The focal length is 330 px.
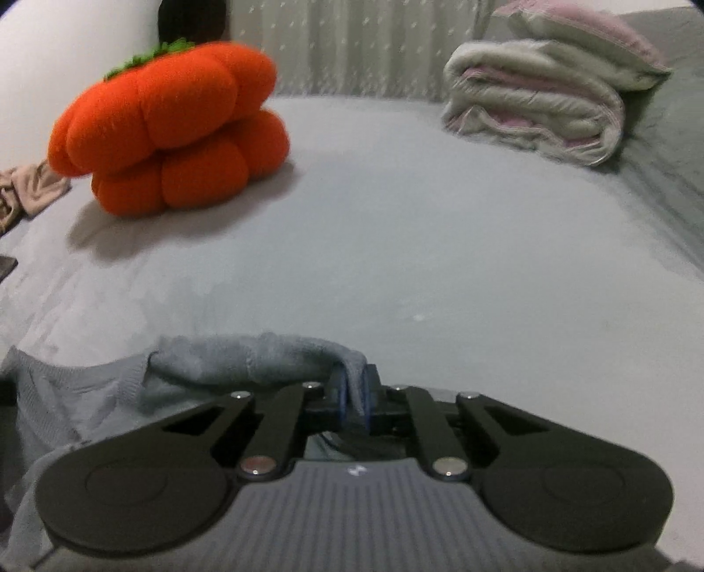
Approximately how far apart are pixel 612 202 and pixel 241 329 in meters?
0.651

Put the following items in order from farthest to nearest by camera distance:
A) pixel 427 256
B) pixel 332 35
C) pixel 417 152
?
pixel 332 35, pixel 417 152, pixel 427 256

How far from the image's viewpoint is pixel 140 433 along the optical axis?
2.30 inches

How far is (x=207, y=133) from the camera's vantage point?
1.158ft

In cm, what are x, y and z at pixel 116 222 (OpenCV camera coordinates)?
(-36.0, -10.3, 38.8)

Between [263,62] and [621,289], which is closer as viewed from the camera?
[621,289]

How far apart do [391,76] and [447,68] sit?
1343 millimetres

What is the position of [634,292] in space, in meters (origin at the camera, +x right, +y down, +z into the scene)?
(0.322, 0.002, 0.275)

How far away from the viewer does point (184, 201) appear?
387 millimetres

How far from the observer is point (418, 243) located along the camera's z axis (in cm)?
33.5

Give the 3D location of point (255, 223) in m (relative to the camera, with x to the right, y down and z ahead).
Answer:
(-0.119, -0.081, 0.370)

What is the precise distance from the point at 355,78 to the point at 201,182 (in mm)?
1824

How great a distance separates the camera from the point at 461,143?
64.3cm

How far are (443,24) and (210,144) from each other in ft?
6.266

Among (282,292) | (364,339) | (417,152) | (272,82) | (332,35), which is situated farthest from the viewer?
(332,35)

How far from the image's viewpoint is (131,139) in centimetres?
28.3

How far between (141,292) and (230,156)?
22.5 cm

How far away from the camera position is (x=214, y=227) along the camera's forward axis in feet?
1.196

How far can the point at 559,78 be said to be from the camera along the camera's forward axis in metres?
0.533

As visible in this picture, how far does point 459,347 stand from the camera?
22.9cm

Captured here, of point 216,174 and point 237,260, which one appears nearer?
point 237,260

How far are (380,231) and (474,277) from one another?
11.5cm

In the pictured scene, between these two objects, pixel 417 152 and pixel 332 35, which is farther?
pixel 332 35
